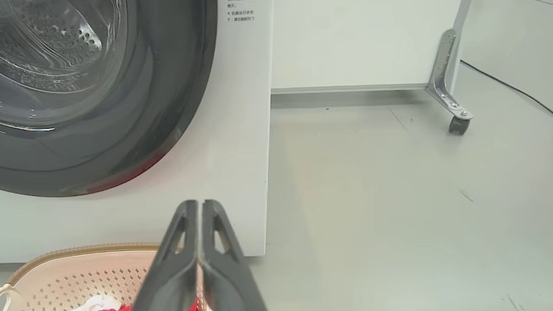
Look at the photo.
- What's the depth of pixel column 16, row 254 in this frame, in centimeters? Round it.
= 54
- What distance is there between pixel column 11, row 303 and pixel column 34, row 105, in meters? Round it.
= 0.28
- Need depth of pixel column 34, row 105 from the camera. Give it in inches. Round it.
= 16
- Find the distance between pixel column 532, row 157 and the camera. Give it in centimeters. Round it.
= 95
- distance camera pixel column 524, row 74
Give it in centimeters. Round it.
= 142
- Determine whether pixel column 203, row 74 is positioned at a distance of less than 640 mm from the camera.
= yes
